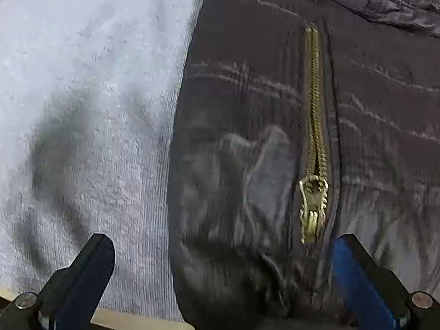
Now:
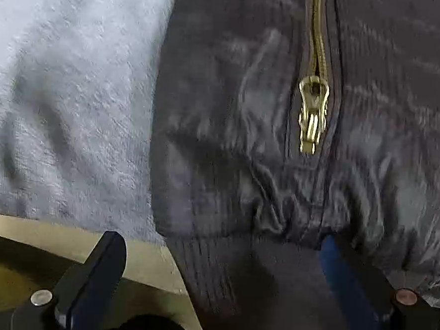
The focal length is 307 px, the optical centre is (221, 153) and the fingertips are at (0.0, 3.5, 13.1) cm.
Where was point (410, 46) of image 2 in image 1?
[406, 119]
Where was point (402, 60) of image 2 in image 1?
[398, 134]
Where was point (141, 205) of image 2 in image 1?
[160, 291]
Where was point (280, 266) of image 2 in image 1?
out of view
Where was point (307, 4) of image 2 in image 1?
[306, 88]
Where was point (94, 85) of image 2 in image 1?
[108, 181]
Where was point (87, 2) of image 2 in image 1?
[94, 93]
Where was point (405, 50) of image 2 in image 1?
[401, 124]
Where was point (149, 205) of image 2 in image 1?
[168, 292]
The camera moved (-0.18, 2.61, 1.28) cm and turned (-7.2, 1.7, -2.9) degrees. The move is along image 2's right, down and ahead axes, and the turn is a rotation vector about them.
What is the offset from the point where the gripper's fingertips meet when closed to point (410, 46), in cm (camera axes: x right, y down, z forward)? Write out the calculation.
Match in image 1: (406, 119)
Lens distortion: too large to triangulate
Depth ≈ 14.3 cm
Right of the camera ≈ 10.8 cm
Down from the camera ≈ -6.1 cm
From the fingertips = (right, down, depth) - fingertips = (10.8, -6.1, 14.3) - (0.0, 3.5, 13.1) = (10.8, -9.6, 1.2) cm
Between the fingers? no
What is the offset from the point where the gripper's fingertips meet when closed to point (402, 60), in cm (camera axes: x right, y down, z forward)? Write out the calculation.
Match in image 1: (398, 134)
Lens distortion: too large to triangulate
Depth ≈ 13.7 cm
Right of the camera ≈ 9.6 cm
Down from the camera ≈ -5.0 cm
From the fingertips = (right, down, depth) - fingertips = (9.6, -5.0, 13.7) - (0.0, 3.5, 13.1) = (9.6, -8.5, 0.6) cm
Between the fingers? no
